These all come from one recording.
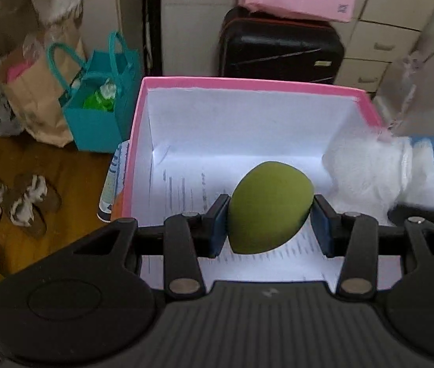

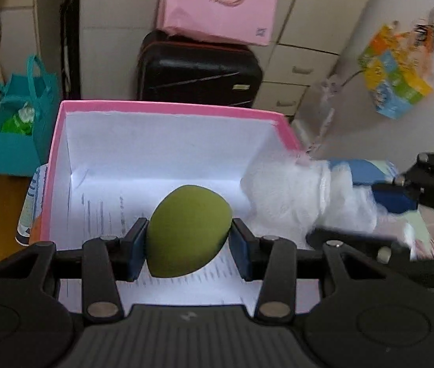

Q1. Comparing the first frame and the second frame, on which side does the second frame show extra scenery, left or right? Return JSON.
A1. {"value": "right"}

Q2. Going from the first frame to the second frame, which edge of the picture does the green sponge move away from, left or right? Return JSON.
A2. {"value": "right"}

